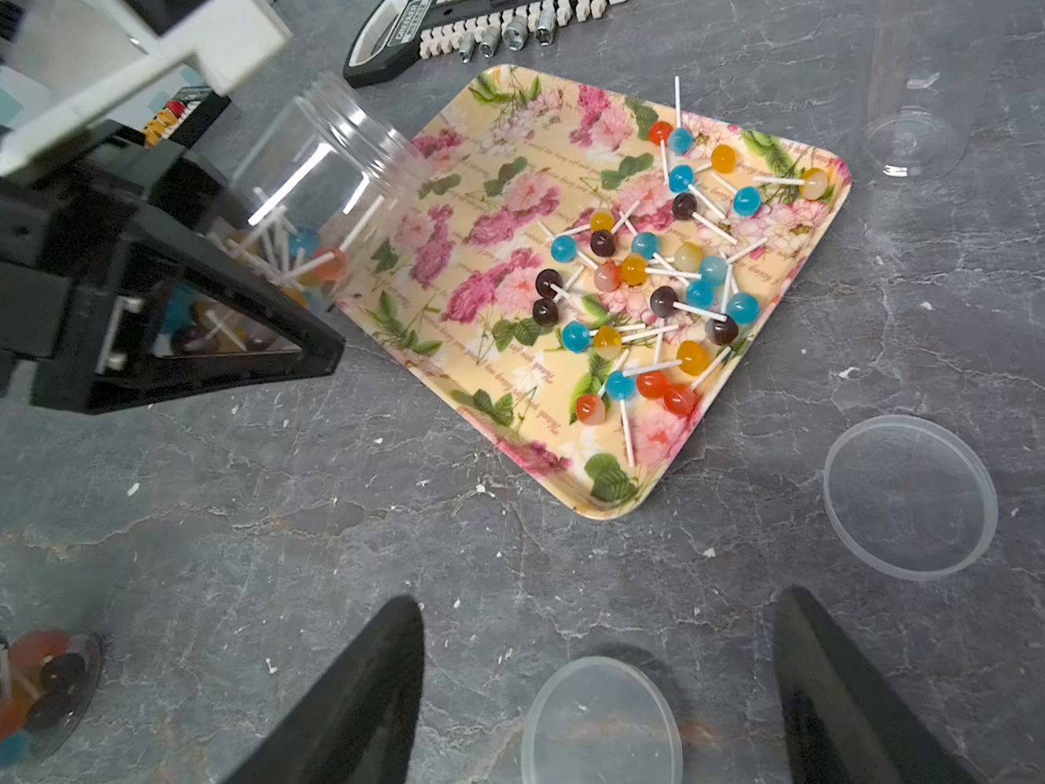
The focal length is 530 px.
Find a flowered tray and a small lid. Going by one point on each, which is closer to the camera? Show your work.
Flowered tray: pixel (533, 148), depth ≈ 36.8 cm
Small lid: pixel (601, 748), depth ≈ 19.1 cm
Depths: 19.1 < 36.8
Answer: small lid
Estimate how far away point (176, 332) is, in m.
0.197
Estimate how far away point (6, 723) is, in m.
0.240
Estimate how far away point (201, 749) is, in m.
0.234
